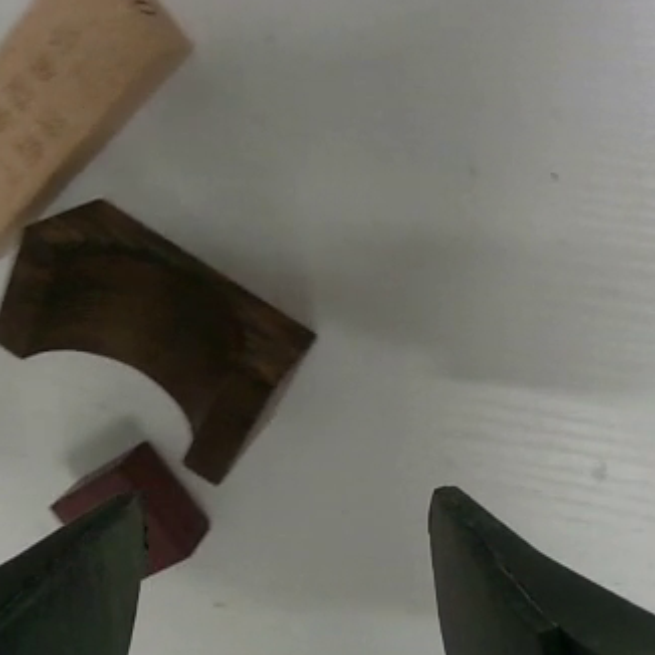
Suppose you tipped the photo onto its side so its top edge faced right. Which of the cube located at column 169, row 509 or the arch would sit nearer the left edge? Answer: The cube.
Pushed sideways the short way to the frame's border, which border does the cube located at column 169, row 509 hit, right or left? Answer: Left.
